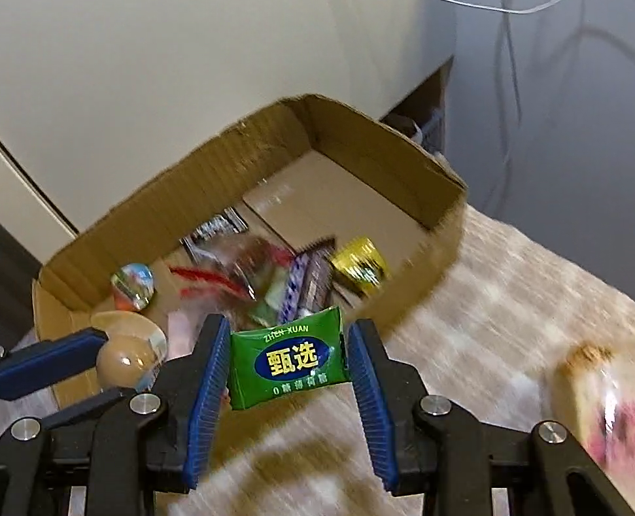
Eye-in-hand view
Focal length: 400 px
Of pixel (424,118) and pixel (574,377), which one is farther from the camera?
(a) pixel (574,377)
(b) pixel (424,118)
b

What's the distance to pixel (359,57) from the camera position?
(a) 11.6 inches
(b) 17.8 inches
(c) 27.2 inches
b

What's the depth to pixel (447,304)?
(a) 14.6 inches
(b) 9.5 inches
b

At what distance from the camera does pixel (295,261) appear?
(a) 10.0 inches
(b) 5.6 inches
a

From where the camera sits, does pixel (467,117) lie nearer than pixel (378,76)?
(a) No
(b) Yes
a

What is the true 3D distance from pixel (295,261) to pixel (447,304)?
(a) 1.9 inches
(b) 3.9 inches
b

